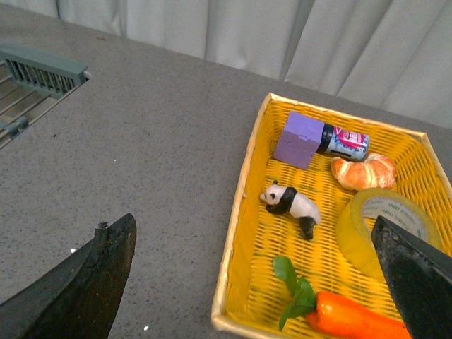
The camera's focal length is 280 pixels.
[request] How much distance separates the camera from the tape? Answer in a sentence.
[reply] Relative to the camera, the tape sits at a depth of 384 mm.
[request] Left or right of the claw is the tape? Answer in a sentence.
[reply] Horizontally, the tape is offset from the gripper to the right.
